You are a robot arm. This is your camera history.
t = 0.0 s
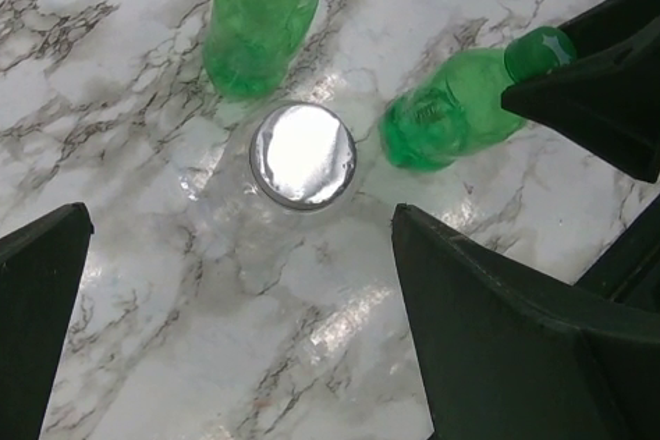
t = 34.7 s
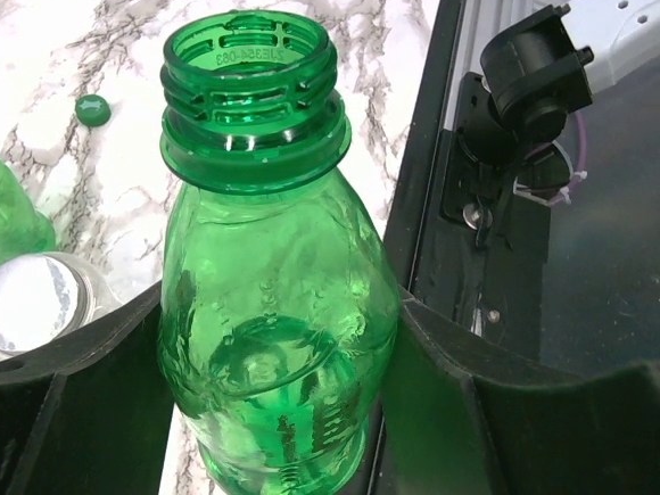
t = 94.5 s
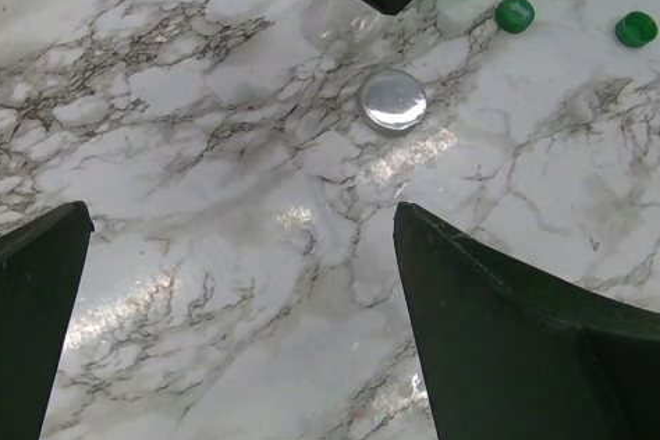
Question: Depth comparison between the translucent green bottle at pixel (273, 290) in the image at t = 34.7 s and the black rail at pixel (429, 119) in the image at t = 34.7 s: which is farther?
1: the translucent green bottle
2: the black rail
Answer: 2

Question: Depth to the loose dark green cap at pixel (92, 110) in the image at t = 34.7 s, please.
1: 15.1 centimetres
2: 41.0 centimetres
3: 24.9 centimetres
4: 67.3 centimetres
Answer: 2

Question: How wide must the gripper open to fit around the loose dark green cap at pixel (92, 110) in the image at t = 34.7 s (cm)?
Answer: 3.1 centimetres.

